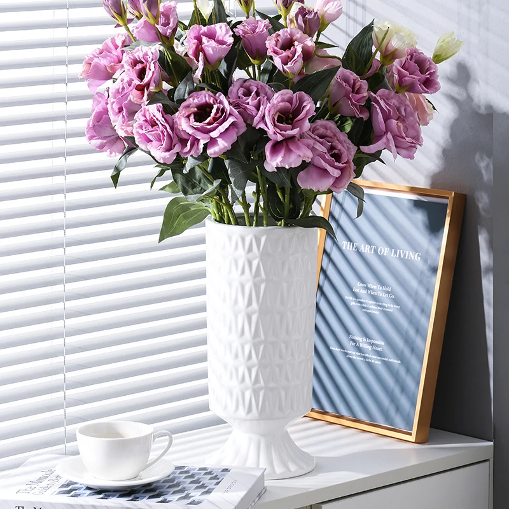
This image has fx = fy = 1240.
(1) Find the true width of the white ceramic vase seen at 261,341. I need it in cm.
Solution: 13.3 cm.
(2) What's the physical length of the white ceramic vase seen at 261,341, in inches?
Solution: 12.4 in.
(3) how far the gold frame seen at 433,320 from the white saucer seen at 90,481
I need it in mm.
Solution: 527 mm.
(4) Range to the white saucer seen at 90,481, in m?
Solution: 1.472 m.
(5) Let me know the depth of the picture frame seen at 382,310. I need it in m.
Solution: 1.762 m.
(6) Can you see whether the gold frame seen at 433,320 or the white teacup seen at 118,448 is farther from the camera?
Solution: The gold frame.
